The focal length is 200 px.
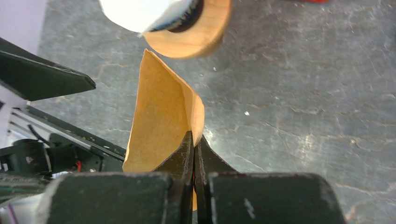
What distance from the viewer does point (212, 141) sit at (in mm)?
373

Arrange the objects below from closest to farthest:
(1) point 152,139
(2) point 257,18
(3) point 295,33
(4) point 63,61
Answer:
(1) point 152,139
(3) point 295,33
(2) point 257,18
(4) point 63,61

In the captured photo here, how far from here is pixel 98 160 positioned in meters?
0.472

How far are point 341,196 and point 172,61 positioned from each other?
0.370 meters

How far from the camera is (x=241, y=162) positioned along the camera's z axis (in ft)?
1.156

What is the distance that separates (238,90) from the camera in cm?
35.7

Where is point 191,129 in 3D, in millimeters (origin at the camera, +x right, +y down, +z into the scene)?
(-4, 12, 136)

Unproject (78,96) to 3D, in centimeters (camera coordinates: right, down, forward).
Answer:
(-30.6, -4.1, 51.7)

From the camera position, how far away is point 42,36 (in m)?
0.584

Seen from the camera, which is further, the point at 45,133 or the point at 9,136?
the point at 9,136

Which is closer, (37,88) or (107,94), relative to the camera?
(37,88)

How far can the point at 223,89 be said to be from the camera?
0.369 metres

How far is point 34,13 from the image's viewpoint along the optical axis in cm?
59.9

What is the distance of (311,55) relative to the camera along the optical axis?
0.315 meters

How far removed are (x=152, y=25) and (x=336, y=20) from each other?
29.1cm

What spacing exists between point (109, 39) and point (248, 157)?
41.5 cm

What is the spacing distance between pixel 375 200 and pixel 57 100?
2.323 feet
